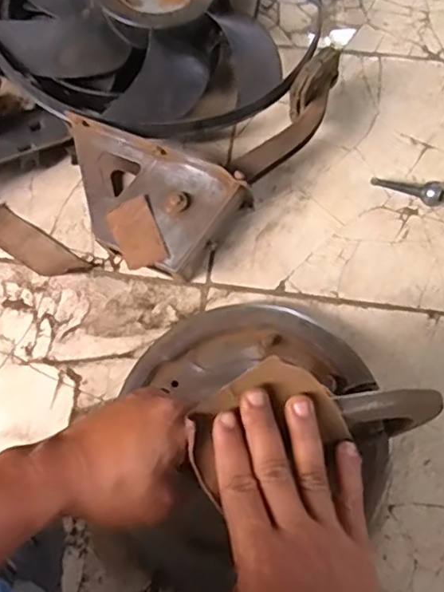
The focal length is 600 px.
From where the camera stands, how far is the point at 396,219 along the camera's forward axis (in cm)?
77.0

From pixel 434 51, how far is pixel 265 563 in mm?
784

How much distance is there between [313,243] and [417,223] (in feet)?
0.451

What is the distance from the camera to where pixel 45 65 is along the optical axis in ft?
2.554

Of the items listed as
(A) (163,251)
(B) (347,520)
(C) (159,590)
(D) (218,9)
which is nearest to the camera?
(B) (347,520)

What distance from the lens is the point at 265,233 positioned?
774mm

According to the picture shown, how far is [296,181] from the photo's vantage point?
0.796 meters

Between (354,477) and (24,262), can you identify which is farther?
(24,262)

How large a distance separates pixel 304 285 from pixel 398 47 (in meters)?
0.400

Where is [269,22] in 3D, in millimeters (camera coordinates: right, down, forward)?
(73, -415, 890)

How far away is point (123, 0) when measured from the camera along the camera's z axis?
76.8 cm

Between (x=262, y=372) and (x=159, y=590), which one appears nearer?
(x=262, y=372)

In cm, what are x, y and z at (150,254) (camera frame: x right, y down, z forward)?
(-8.5, -5.0, 70.8)

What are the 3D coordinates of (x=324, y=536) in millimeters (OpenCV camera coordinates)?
(57, 132, 334)

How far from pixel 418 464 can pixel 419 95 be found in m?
0.502

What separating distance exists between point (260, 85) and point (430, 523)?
556 mm

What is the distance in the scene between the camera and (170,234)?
710 millimetres

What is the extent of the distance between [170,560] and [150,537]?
0.104 ft

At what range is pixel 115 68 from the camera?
2.573 ft

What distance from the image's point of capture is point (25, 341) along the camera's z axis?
28.96 inches

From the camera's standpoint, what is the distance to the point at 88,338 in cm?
73.3

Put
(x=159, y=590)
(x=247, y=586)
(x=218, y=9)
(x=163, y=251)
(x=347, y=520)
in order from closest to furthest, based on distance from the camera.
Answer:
(x=247, y=586), (x=347, y=520), (x=159, y=590), (x=163, y=251), (x=218, y=9)

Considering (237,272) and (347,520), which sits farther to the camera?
(237,272)
